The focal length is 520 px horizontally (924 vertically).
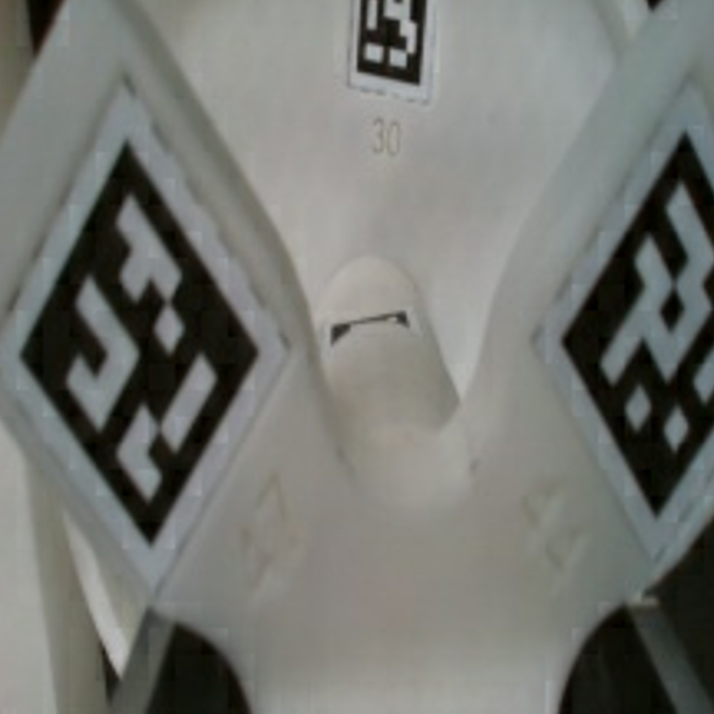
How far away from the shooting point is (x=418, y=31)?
0.162 m

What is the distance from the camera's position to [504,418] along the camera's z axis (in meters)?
0.054

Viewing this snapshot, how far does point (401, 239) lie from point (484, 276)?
1.03 inches

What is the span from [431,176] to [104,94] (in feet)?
0.435

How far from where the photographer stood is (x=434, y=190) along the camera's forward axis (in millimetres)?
170

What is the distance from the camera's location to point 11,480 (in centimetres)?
15.4

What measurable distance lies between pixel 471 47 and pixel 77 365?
140mm

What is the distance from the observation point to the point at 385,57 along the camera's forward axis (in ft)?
0.537

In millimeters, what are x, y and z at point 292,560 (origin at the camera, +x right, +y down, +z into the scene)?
(-7, 12, 56)

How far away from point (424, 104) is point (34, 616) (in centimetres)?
15.0

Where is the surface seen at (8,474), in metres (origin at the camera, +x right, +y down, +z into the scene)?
(-0.101, 0.019, 0.153)

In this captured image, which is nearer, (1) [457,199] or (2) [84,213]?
(2) [84,213]

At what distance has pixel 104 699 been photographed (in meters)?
0.192

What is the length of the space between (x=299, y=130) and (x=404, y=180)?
3.5 cm

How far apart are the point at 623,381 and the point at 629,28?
12.9cm

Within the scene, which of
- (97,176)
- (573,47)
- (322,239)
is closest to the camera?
(97,176)

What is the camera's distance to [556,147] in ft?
0.554

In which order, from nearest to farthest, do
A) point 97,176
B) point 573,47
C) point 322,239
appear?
point 97,176 → point 322,239 → point 573,47

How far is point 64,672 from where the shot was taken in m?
0.173

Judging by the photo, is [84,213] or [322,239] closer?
[84,213]

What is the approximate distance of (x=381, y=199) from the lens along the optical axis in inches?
6.64

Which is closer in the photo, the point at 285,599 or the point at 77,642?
the point at 285,599

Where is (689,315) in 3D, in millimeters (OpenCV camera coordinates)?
(33, -2, 52)
